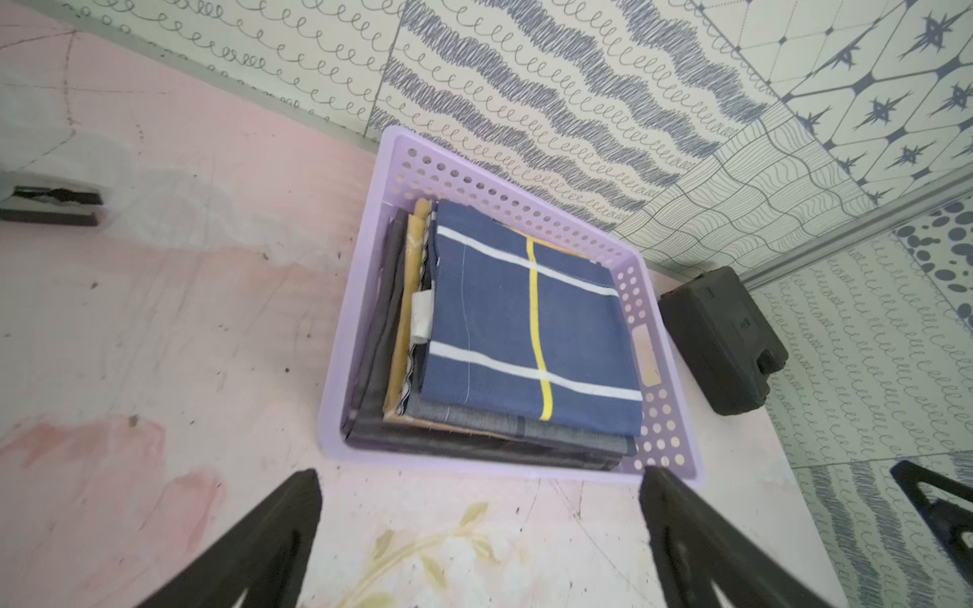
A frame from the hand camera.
From the fingertips, the distance to the pillowcase at (527, 325) comes to 21.7 cm.
The TCP must translate sideways to align with the basket at (337, 369), by 7.9 cm to the left.
The distance between the lens and the basket at (337, 369) is 18.7 cm.
